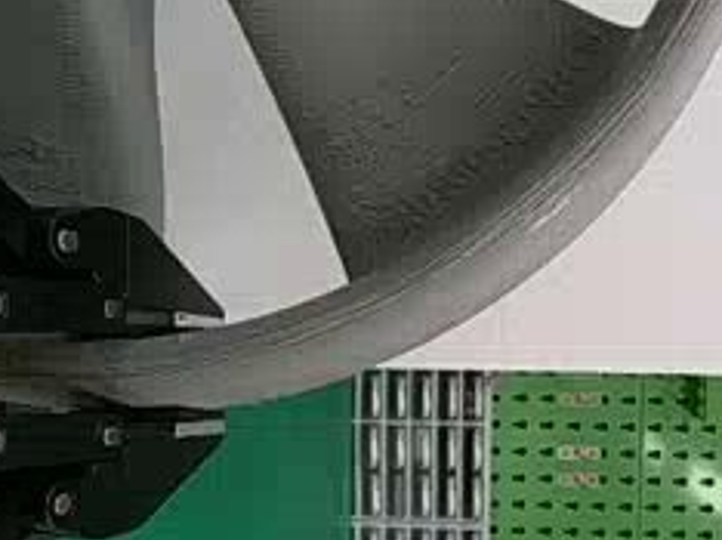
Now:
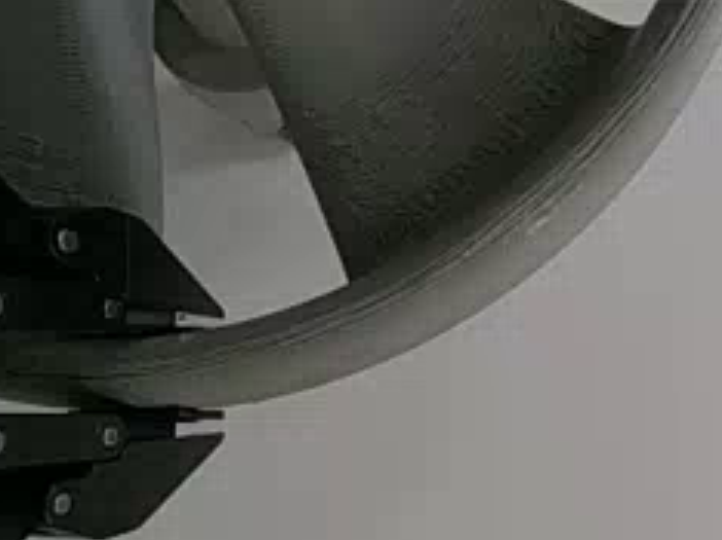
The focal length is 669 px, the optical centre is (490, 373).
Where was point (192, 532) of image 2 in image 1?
[291, 182]
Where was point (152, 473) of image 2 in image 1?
on the gripper
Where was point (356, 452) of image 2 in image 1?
hidden
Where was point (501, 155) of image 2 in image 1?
moved
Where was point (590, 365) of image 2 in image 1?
hidden
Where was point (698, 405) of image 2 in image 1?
hidden
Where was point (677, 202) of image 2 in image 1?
out of view
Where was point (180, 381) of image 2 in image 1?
on the gripper
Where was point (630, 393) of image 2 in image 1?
hidden
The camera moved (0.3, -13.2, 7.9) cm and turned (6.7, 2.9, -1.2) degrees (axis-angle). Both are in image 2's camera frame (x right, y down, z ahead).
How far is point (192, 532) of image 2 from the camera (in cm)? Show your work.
Same point in image 1: (291, 182)
Lens distortion: small
Without the rotation = (291, 182) rotated by (-6.7, -2.9, 1.2) degrees = (263, 257)
Shift in y = 257 - 532 = -275 px
Pixels from centre = 257 - 373 = -116 px
Depth = (focal length * move down - pixels from centre * move ahead) / shift = (669 * (-13.2) - (-116) * 7.9) / (-275) = (-8830.8 - (-916.4)) / (-275) = -7914.4 / (-275) = 28.8 cm
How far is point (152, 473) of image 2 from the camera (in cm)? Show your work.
Same point in image 1: it moves with the camera, so can't triangulate
Depth ~ 12.9 cm
